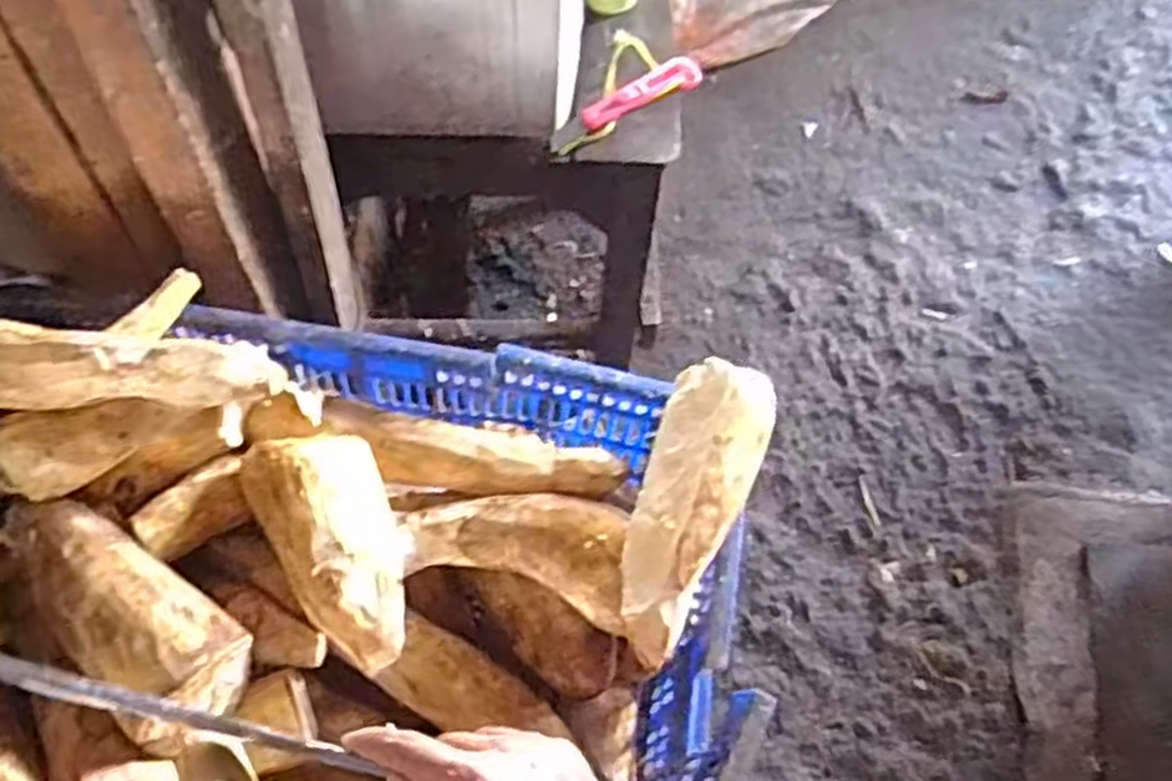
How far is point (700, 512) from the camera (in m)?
0.608
